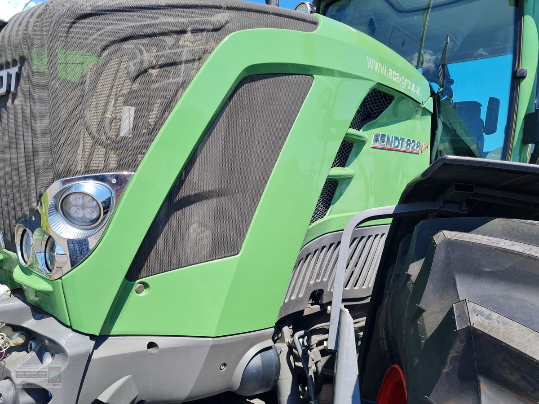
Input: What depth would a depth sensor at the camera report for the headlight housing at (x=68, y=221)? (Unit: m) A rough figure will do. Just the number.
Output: 1.6
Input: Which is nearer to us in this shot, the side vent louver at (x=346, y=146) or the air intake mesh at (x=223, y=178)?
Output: air intake mesh
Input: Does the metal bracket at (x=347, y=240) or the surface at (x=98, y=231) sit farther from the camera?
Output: metal bracket at (x=347, y=240)
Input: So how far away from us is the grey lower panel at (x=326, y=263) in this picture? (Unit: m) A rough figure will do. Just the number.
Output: 2.1
